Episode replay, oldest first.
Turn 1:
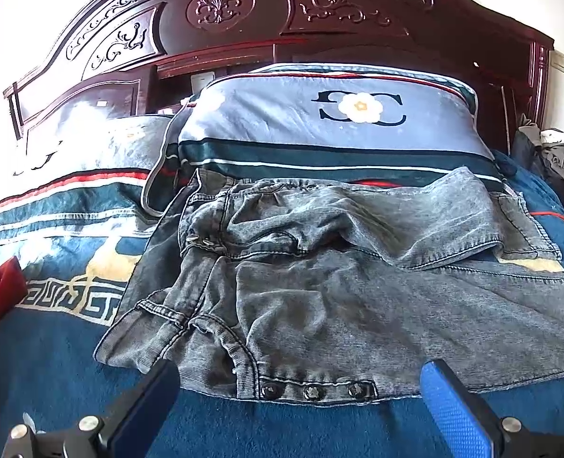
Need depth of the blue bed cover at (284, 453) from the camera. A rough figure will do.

Roughly 149 mm.

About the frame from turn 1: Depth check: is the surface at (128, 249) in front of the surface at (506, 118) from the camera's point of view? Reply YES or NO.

YES.

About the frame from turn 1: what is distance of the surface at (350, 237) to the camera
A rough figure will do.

Roughly 334 mm.

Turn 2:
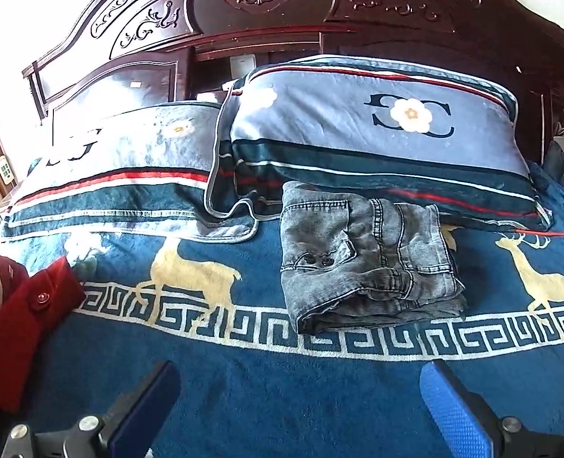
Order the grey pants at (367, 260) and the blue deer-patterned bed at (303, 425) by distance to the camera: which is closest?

The blue deer-patterned bed.

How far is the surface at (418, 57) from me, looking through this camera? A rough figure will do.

Roughly 584 mm.

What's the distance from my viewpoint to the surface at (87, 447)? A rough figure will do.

Roughly 48 mm.

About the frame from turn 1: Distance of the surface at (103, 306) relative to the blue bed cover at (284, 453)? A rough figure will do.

Roughly 254 mm.

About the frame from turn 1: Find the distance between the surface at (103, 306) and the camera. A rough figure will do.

Roughly 280 mm.

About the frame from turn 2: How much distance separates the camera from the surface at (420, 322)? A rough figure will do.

Roughly 314 mm.

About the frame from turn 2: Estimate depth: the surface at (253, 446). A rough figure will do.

Roughly 207 mm.

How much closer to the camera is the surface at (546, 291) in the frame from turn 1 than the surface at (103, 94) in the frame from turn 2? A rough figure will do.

519 mm.

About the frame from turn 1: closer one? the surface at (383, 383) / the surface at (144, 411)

The surface at (144, 411).

